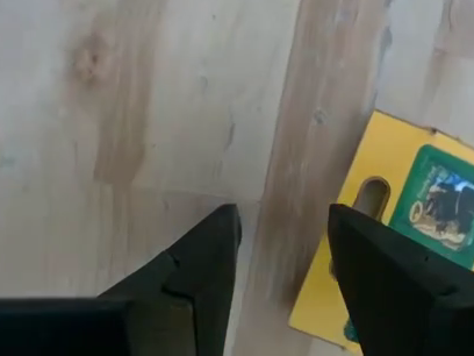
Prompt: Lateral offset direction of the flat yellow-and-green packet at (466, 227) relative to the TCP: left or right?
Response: right

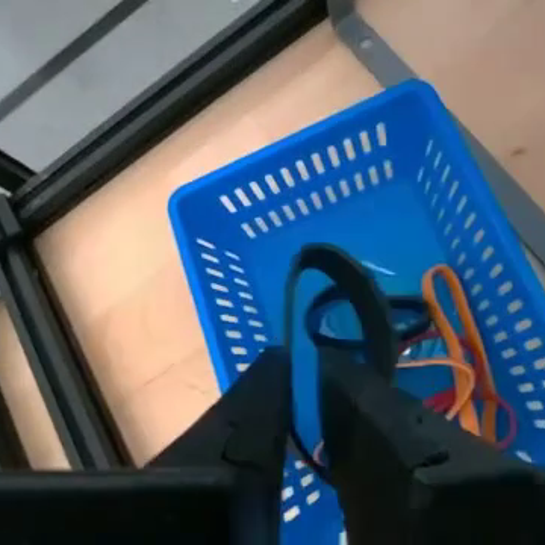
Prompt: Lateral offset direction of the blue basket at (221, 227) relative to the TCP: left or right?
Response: left

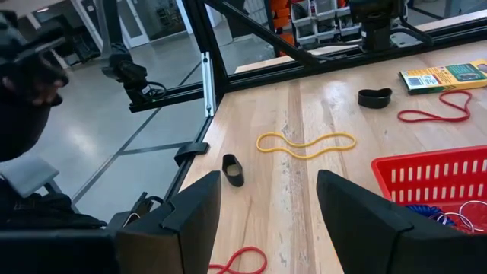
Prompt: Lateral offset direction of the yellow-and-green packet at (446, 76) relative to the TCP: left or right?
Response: right

